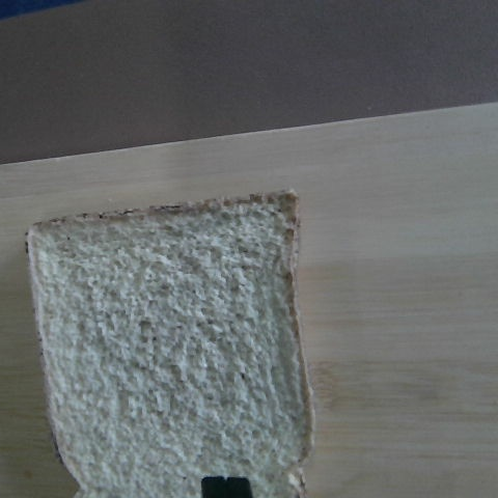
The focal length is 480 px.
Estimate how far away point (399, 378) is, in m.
0.181
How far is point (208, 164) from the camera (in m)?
0.203
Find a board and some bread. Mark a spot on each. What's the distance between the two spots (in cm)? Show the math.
Board: at (407, 194), depth ~ 18.4 cm
Bread: at (167, 315), depth ~ 18.5 cm
Offset across the image ~ 10.3 cm
Depth offset = 18.5 - 18.4 = 0.1 cm
Straight-line distance = sqrt(offset across the image**2 + depth offset**2) = sqrt(10.3**2 + 0.1**2) = 10.3 cm
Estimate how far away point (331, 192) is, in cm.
19.0
